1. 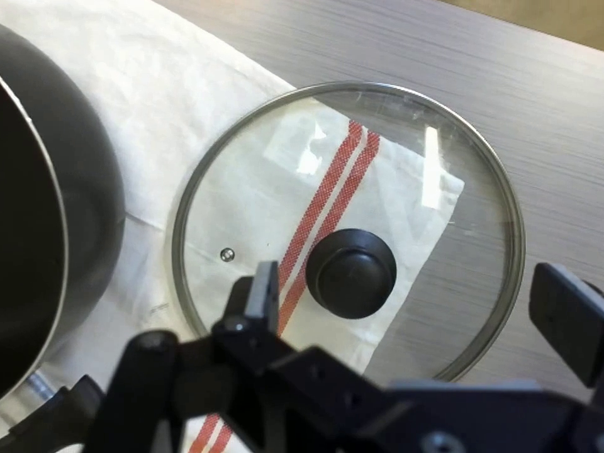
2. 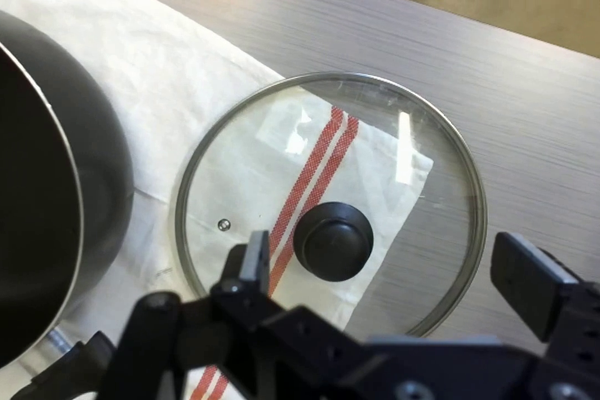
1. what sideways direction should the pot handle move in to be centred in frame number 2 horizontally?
right
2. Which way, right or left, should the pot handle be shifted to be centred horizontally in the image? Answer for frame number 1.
right
